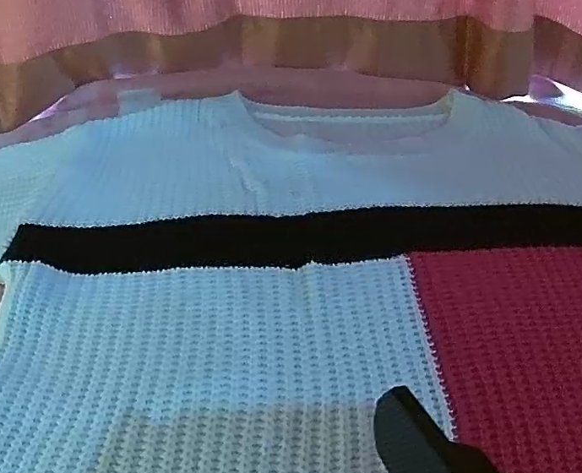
- depth at point (242,30) (centimeters): 46
- depth at point (10,36) (centimeters): 39
- depth at point (341,276) (centimeters): 29
